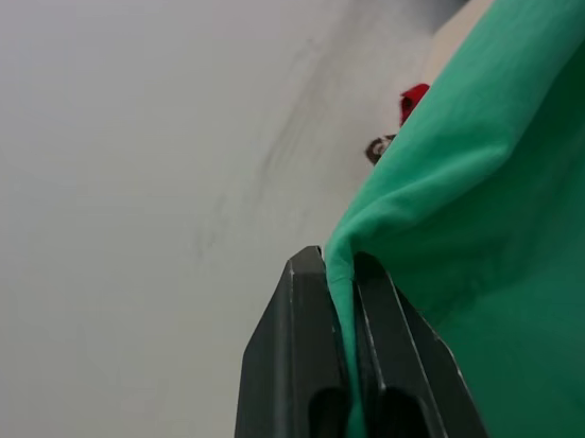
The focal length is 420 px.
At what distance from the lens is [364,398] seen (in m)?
0.063

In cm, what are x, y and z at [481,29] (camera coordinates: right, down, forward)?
(3.9, -4.0, 8.8)

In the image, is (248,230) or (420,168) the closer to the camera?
(420,168)

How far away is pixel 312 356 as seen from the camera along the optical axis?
0.061 m

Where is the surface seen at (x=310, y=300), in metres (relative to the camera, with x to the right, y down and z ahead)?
(0.003, 0.014, 0.069)

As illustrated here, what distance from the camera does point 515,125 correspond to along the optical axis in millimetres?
80

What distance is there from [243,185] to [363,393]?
21.24 inches

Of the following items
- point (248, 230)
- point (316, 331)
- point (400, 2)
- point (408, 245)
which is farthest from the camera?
point (400, 2)

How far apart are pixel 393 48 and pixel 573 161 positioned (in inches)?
31.41

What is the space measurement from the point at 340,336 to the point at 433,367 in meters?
0.015

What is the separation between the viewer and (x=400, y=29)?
2.741ft

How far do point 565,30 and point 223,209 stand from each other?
0.505 m

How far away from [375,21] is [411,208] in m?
0.847

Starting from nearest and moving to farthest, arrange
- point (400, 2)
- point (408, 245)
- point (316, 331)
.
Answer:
point (316, 331) → point (408, 245) → point (400, 2)

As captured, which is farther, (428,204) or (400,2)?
(400,2)

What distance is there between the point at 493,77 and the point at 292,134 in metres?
0.593

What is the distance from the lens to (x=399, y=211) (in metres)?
0.078

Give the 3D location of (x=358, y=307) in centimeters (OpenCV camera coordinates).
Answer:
(1.1, 1.5, 7.1)

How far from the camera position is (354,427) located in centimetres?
6.3

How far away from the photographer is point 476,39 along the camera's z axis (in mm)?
87

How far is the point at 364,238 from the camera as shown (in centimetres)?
7.9

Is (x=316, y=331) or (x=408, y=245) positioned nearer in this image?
(x=316, y=331)

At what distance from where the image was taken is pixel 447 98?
3.27 inches
